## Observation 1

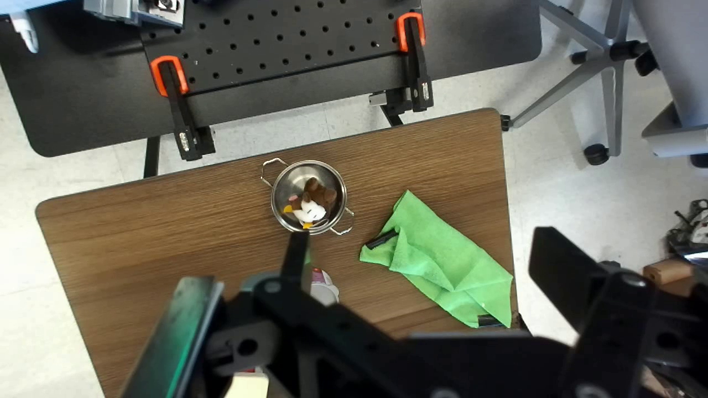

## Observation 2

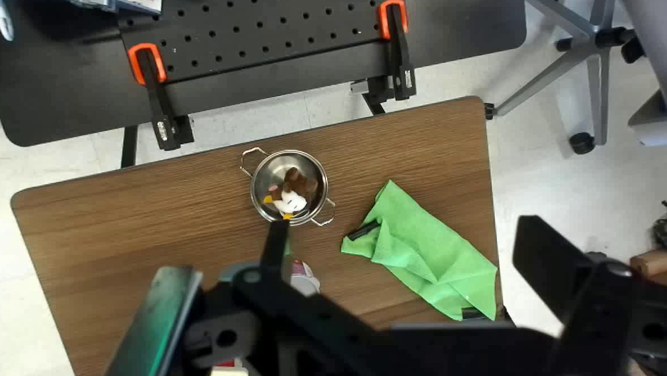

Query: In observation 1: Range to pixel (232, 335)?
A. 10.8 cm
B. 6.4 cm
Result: A
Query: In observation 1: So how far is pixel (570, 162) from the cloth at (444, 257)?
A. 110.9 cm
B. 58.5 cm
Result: A
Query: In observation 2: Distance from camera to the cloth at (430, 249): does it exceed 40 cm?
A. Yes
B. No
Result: A
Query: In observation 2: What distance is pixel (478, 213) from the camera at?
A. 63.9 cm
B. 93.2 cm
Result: A
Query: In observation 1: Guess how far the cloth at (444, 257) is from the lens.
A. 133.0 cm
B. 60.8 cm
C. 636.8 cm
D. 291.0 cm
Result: B
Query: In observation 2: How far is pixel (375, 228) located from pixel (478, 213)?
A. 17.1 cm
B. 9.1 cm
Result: A
